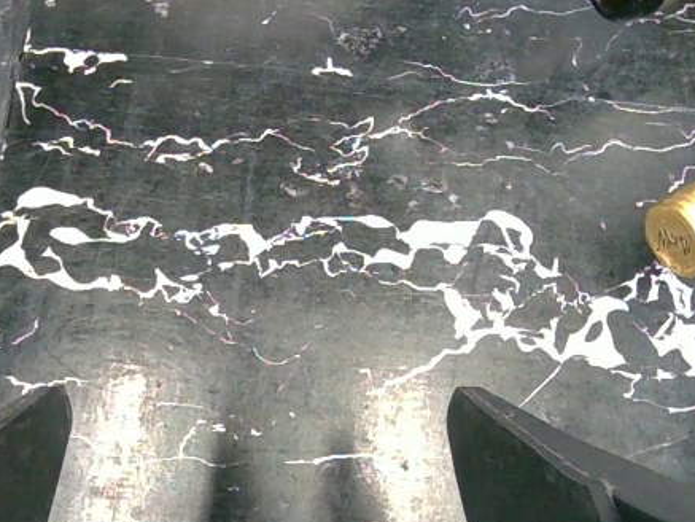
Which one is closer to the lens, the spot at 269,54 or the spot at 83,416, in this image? The spot at 83,416
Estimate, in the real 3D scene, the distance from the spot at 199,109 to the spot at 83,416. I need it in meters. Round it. 0.13 m
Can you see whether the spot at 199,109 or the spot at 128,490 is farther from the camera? The spot at 199,109
